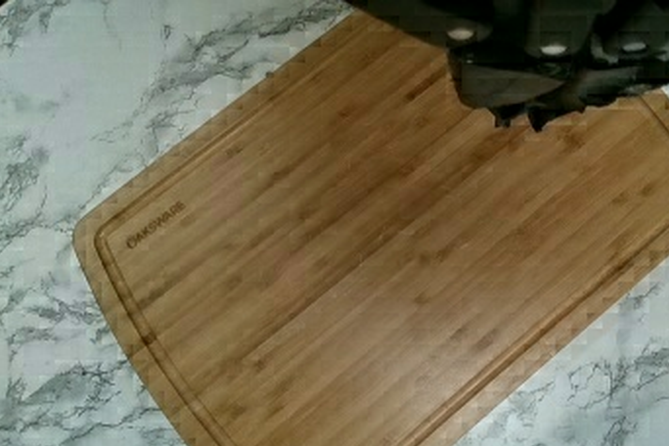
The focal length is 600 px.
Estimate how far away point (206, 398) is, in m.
0.42
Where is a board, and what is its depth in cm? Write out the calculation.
Location: (384, 265)
Opposite edges: (276, 73), (515, 385)
Apparent size = sqrt((515 - 276)**2 + (385 - 73)**2) = 393 px
Real size ~ 29.3 cm
Distance = focal length * real size / apparent size = 600 * 29.3 / 393 = 44.7 cm
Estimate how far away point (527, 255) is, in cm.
43.1
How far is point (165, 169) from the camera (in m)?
0.46
